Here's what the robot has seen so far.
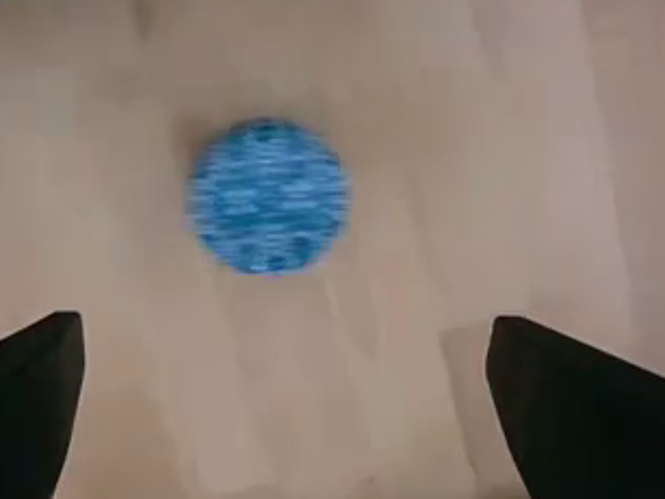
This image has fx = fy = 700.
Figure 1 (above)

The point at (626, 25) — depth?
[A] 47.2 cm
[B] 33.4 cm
[B]

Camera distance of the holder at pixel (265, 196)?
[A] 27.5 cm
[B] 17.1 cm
[A]

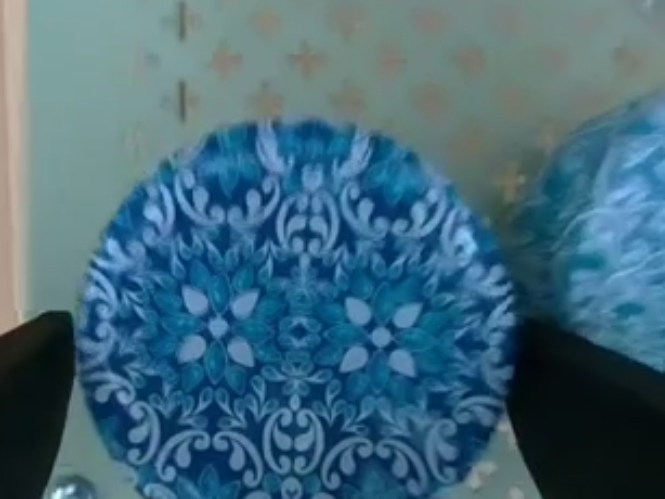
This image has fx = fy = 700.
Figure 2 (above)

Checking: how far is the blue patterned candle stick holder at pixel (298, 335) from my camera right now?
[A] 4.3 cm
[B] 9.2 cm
[B]

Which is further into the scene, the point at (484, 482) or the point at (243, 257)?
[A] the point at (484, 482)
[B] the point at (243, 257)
[A]

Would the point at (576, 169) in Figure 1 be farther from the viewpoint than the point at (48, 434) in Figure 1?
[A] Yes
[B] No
[A]

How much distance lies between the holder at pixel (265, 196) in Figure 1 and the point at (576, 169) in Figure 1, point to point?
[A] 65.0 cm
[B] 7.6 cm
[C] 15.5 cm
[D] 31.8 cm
[C]

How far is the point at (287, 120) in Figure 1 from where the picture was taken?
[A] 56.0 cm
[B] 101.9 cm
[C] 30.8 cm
[C]

